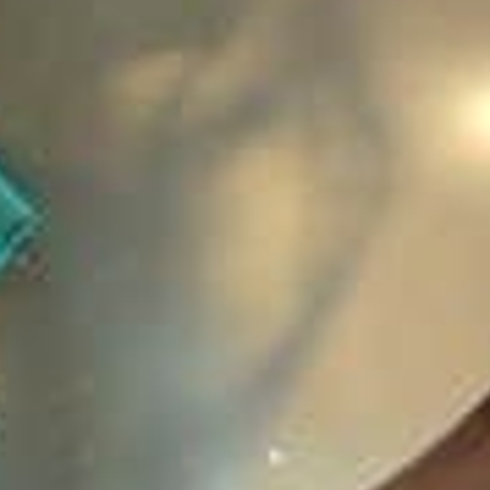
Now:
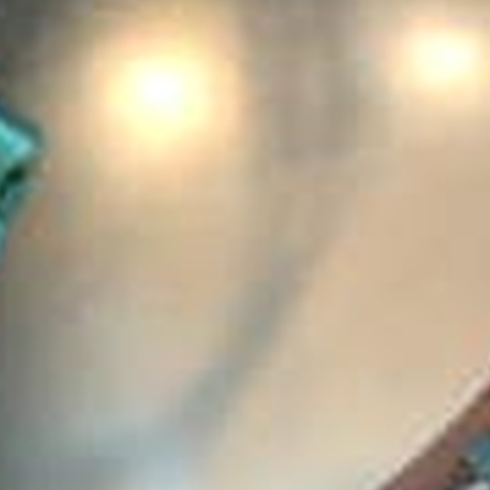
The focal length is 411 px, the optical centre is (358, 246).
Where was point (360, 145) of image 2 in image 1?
[404, 121]
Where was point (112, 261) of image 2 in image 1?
[243, 180]
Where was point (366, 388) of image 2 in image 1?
[409, 325]
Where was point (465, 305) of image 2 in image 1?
out of view
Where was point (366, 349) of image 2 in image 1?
[409, 285]
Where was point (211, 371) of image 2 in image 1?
[295, 279]
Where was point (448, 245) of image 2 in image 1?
[471, 205]
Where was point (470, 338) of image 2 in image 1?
out of view
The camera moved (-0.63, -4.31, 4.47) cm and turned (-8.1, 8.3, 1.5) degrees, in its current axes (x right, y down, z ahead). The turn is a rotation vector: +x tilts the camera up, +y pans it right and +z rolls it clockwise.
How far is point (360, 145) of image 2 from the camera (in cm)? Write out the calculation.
Match in image 1: (404, 121)
Lens distortion: small
With the camera's turn undone = (404, 121) rotated by (8.1, -8.3, -1.5) degrees = (341, 55)
Shift in y = 55 - 145 = -90 px
Pixels from centre = 55 - 246 = -191 px
Depth = (focal length * move down - pixels from centre * move ahead) / shift = (411 * (-4.31) - (-191) * 4.47) / (-90) = (-1771.41 - (-853.77)) / (-90) = -917.64 / (-90) = 10.2 cm
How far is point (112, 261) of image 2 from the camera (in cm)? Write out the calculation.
Match in image 1: (243, 180)
Lens distortion: too large to triangulate
Depth ≈ 8.1 cm
